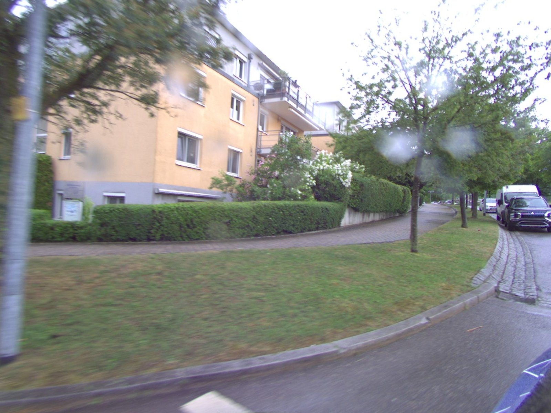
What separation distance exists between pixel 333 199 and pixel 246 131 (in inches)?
269

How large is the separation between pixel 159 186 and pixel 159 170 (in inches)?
22.7

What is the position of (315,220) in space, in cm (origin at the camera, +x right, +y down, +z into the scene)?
(148, 49, 1282)

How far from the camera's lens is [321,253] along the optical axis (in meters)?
6.96

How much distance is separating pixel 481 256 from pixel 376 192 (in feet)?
29.9

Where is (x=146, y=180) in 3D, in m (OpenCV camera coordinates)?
(-4.99, -0.96, 12.93)

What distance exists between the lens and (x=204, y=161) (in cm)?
1534

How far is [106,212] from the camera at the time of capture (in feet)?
31.4

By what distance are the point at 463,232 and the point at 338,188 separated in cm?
465

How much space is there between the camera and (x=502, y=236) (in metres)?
11.8

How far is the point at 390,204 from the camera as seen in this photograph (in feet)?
64.3

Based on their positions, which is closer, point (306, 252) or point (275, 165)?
point (306, 252)

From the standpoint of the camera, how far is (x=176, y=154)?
13.7 meters

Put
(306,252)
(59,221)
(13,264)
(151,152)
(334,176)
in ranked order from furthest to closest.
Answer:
(334,176) > (151,152) > (59,221) > (306,252) > (13,264)

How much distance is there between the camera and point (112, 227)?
32.8 feet

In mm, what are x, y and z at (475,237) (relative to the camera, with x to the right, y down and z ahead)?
(6230, 924, 10978)

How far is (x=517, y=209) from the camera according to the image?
686 inches

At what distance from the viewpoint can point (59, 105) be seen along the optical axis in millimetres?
5824

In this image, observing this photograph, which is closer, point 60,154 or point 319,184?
point 319,184

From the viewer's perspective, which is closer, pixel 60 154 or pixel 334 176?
pixel 334 176

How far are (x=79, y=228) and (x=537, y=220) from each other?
19207 millimetres

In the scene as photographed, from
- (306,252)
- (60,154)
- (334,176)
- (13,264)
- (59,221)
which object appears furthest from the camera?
(60,154)

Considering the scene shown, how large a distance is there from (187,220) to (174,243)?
0.94 metres
